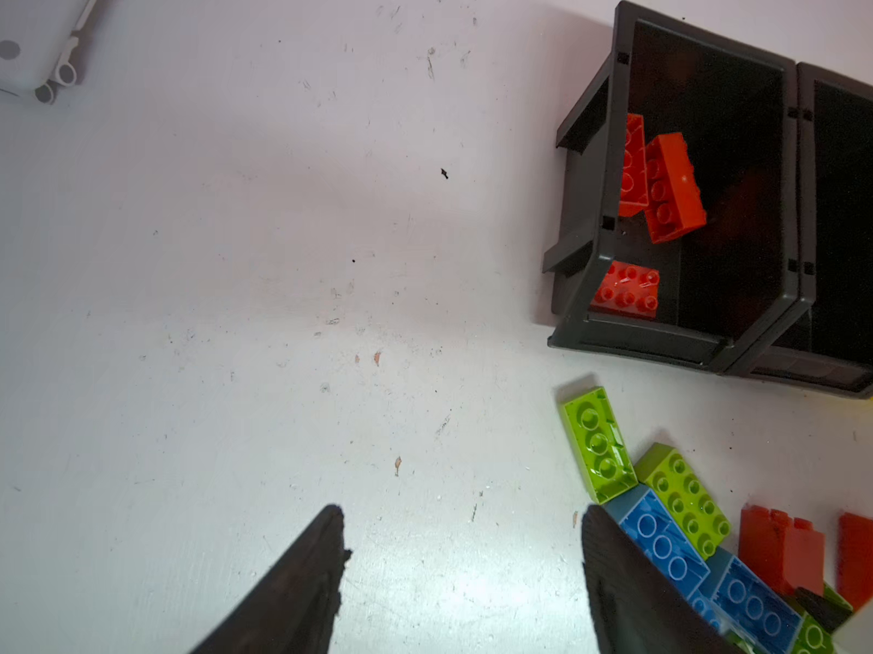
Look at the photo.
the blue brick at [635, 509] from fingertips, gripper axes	Right: 11.5 cm, down: 12.1 cm, forward: 9.9 cm
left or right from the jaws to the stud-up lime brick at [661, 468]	Right
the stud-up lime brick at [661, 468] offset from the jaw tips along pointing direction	11.2 cm
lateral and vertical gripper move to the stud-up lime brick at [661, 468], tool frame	Right: 13.3 cm, down: 10.1 cm
